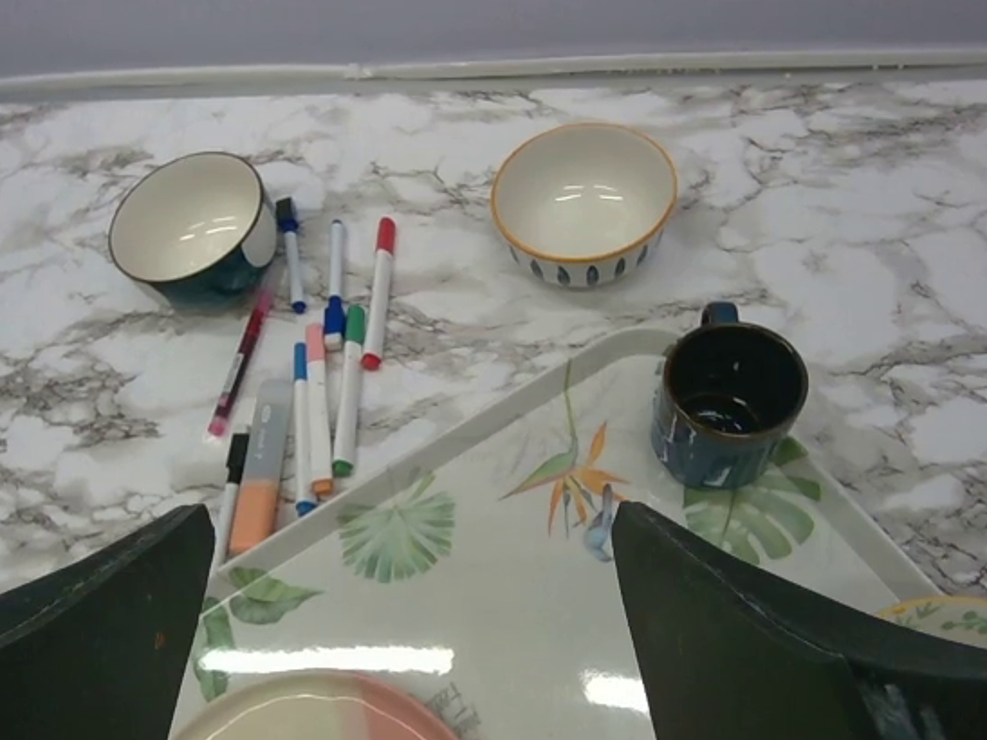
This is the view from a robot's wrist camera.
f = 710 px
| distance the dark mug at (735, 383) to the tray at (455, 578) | 7 in. |
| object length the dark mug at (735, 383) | 3 in. |
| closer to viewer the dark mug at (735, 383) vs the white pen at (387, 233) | The dark mug. |
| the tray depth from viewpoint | 15 in. |
